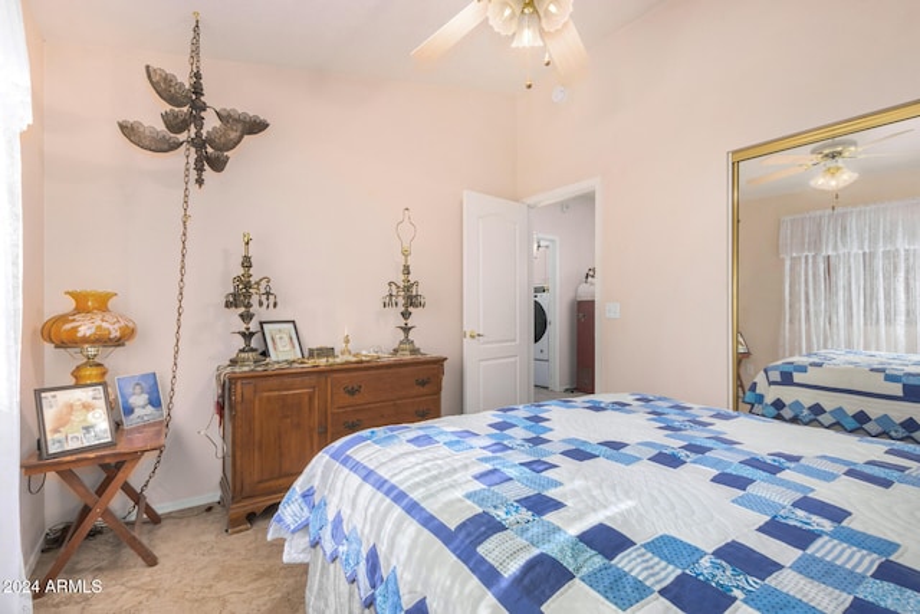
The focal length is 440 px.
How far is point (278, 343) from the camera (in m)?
2.827
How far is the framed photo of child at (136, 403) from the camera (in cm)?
238.5
